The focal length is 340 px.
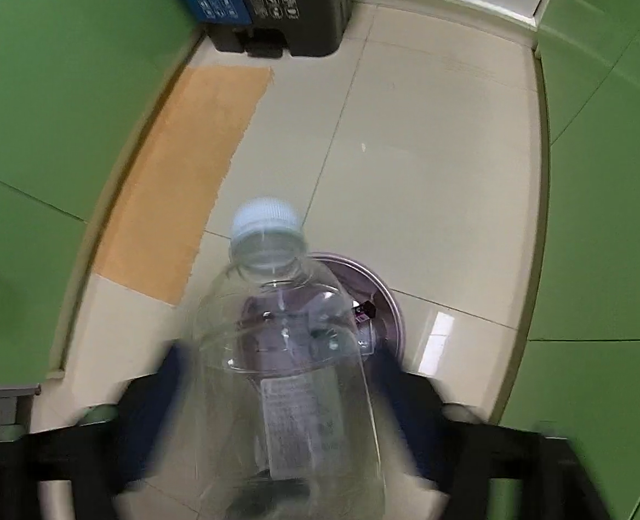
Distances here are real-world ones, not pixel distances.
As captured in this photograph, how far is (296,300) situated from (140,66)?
810mm

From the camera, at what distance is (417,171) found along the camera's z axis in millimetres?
639

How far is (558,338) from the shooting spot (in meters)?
0.396

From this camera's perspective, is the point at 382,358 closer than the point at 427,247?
Yes

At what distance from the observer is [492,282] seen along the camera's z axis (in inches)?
22.80

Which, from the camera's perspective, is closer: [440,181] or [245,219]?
[245,219]

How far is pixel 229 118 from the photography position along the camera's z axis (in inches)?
28.35

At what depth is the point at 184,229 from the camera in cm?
67.4

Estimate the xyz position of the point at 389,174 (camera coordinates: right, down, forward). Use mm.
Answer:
(140, -169, 645)

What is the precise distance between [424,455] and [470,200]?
631mm

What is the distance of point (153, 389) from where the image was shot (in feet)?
0.265

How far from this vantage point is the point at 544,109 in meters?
0.628

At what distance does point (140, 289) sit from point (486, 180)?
0.773 m

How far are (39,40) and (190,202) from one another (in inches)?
19.07

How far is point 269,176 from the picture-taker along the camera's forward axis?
26.57 inches

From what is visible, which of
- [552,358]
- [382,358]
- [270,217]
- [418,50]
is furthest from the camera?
[418,50]

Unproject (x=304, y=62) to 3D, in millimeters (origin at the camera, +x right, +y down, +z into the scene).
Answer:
(-25, -492, 733)

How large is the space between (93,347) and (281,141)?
0.654m

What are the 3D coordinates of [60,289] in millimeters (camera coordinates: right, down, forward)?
(-584, 66, 594)

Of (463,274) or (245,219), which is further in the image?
(463,274)

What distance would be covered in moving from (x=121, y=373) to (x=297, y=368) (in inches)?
28.22

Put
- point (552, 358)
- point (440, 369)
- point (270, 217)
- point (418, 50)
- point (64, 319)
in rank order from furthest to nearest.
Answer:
point (418, 50), point (64, 319), point (440, 369), point (552, 358), point (270, 217)

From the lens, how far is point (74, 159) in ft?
1.767
